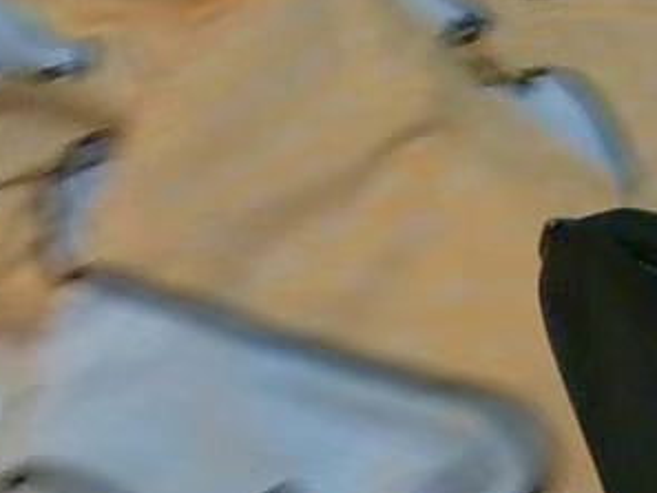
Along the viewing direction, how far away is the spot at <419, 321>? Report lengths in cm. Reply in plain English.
In this image, the depth of the spot at <419, 321> is roughly 31.9 cm.

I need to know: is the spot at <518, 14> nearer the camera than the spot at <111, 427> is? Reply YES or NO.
NO

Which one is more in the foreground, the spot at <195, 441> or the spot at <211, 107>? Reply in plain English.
Between the spot at <211, 107> and the spot at <195, 441>, the nearer to the camera turns out to be the spot at <195, 441>.

